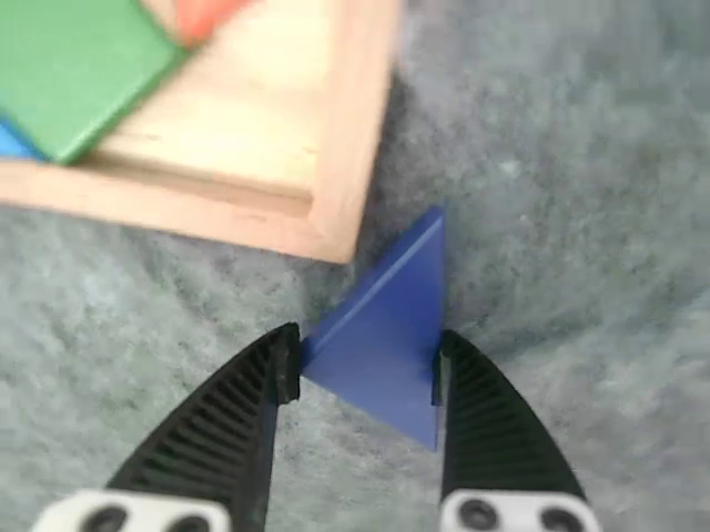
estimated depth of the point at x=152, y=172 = 108mm
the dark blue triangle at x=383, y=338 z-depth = 115mm
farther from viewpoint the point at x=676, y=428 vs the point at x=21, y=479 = the point at x=21, y=479
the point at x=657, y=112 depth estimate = 99mm
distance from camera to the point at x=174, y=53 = 91mm
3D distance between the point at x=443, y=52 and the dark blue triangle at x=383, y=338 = 61mm
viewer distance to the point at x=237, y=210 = 105mm
